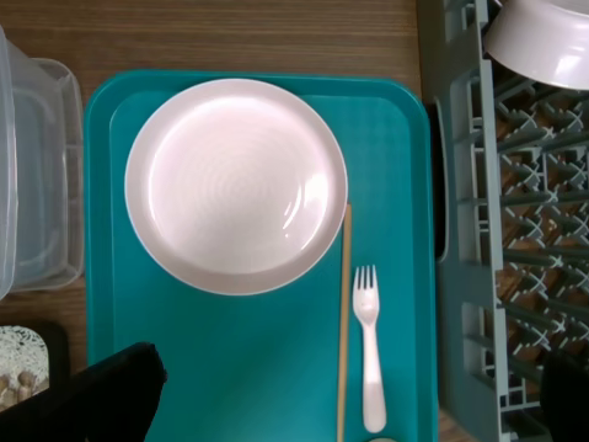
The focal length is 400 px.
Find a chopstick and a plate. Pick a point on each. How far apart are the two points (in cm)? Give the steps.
Chopstick: pixel (347, 216), depth ≈ 37.6 cm
Plate: pixel (235, 172), depth ≈ 36.0 cm
Difference in the image plane ≈ 10.8 cm
Depth difference = 37.6 - 36.0 = 1.6 cm
Straight-line distance = sqrt(difference in the image plane^2 + depth difference^2) = sqrt(10.8^2 + 1.6^2) = 10.9 cm
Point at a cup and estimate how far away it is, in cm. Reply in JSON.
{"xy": [557, 41], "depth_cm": 31.1}
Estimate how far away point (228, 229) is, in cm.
35.8
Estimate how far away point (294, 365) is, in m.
0.370
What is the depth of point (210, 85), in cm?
33.8
